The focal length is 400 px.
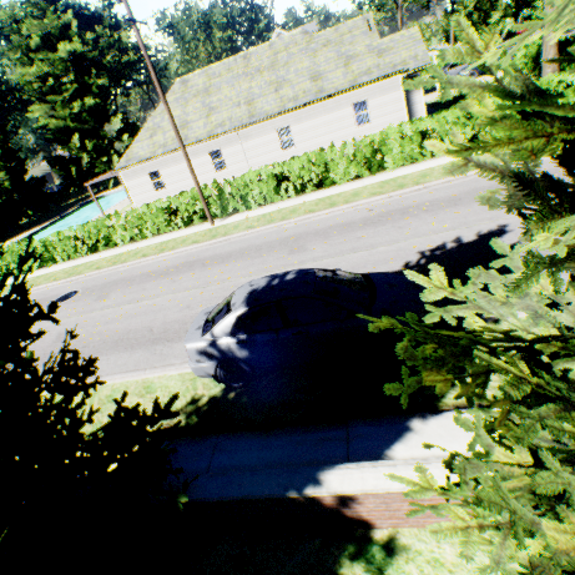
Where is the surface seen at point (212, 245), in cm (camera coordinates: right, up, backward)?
(-328, 183, -1698)

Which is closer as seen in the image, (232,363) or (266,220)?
(232,363)

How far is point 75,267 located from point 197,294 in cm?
1142

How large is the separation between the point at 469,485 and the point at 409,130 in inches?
667

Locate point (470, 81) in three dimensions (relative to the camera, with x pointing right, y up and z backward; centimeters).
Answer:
(107, 122, -245)

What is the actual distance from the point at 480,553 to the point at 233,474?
2.88 metres

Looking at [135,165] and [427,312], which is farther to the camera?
[135,165]

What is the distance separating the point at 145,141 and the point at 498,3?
36.8 m

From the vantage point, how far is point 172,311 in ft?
40.0

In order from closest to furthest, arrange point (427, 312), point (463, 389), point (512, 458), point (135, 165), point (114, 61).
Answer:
point (463, 389), point (512, 458), point (427, 312), point (135, 165), point (114, 61)

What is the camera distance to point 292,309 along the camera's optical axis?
7.27m

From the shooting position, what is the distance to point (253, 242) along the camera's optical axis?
15.6 meters

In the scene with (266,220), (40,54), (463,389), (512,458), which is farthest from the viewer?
(40,54)

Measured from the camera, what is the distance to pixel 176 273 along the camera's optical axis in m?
15.1

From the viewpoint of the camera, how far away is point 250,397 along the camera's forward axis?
7560 millimetres

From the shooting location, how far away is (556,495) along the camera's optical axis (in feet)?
9.33

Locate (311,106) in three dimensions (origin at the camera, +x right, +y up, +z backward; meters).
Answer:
(1.42, 11.60, -25.69)

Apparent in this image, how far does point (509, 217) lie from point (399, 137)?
28.3 ft

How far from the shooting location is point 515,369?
8.03 ft

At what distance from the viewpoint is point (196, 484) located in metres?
5.20

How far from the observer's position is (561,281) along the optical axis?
5.96 feet

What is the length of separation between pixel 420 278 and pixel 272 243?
11677 millimetres
